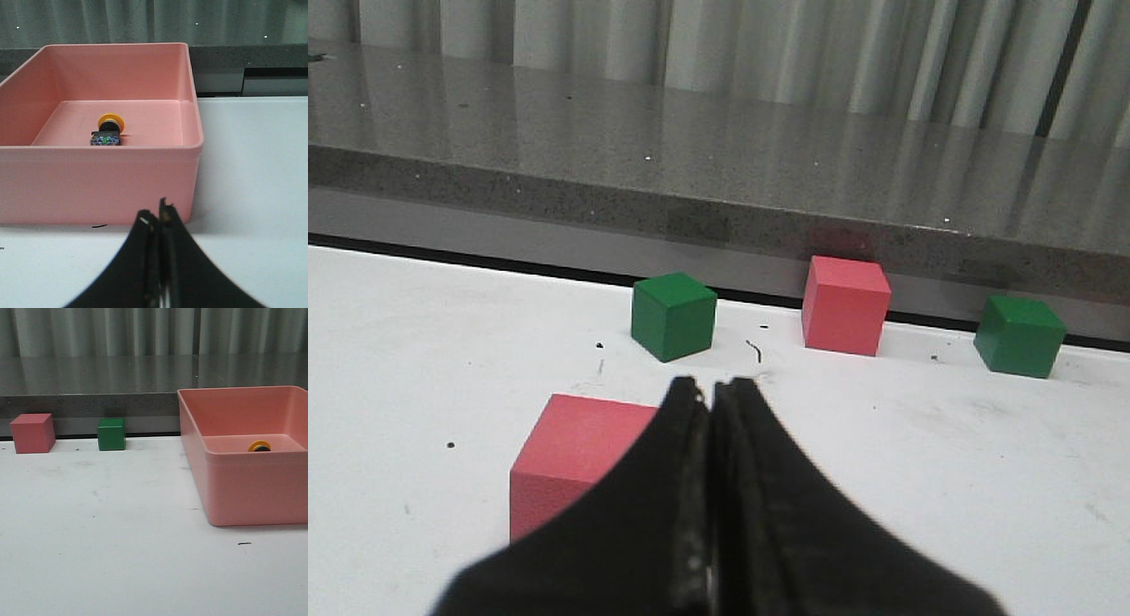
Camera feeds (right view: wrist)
- What depth does the camera see the green cube at (674, 318) at? (Unit: inches) Round it. Leave out the unit.
= 18
- Which lies at the greater depth: point (940, 114) or the pink cube at (571, 455)?
= point (940, 114)
- When you look at this photo, can you tell me which of the two, point (482, 490) or point (359, 164), is positioned farther away from the camera that took it?
= point (359, 164)
- What's the as-the-crow-flies distance from the pink cube at (571, 455) to the green cube at (674, 318)? (Unit: inches) Round it. Leave out the unit.
= 7
- Estimate depth: point (1078, 262). (Unit: inches) Round it. Leave out the unit.
= 22
- Can you measure point (875, 292) to point (995, 541)? (Unit: inches) Round it. Leave out the unit.
= 8
- Could you estimate how far point (875, 292) is from the camera? (Unit: inches) Round it. Leave out the unit.
= 20
- Measure the straight-line distance from point (1078, 262) to point (940, 114). (Unit: inches) Round it. Leave out the unit.
= 27
